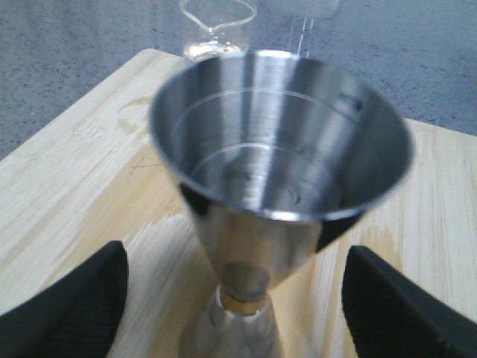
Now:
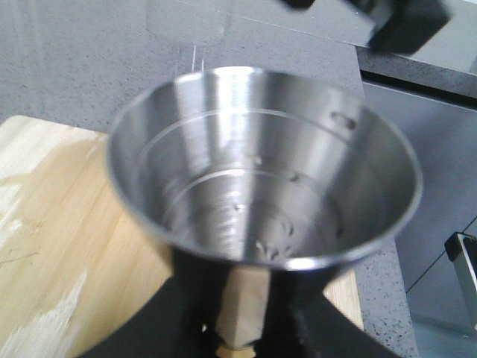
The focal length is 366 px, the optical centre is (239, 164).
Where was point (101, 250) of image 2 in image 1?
hidden
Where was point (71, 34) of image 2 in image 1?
out of view
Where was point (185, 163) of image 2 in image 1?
moved
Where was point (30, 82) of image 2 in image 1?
[159, 26]
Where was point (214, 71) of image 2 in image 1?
moved
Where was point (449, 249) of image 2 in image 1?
out of view
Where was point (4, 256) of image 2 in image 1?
[137, 162]
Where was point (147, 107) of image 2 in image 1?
moved
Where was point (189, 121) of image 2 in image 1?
moved
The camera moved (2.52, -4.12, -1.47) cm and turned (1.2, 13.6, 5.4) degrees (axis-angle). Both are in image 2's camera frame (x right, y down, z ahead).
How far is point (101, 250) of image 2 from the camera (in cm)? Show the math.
Same point in image 1: hidden, so can't triangulate
Depth ≈ 22.6 cm
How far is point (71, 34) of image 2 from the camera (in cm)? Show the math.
Same point in image 1: out of view, so can't triangulate
Depth ≈ 46.6 cm
